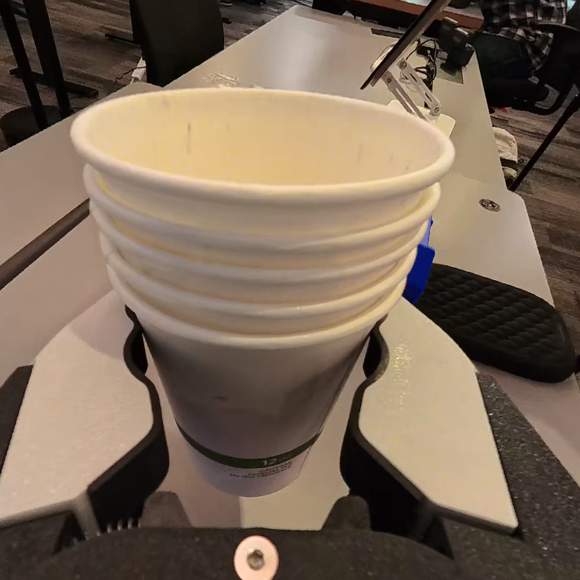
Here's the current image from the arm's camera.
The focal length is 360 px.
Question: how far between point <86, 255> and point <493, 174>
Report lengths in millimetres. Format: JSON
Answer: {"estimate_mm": 802}

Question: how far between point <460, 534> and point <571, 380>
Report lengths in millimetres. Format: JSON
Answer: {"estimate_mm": 442}

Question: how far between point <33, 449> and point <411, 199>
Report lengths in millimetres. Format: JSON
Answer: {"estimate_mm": 86}

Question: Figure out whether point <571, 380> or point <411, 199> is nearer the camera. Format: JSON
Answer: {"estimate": "point <411, 199>"}

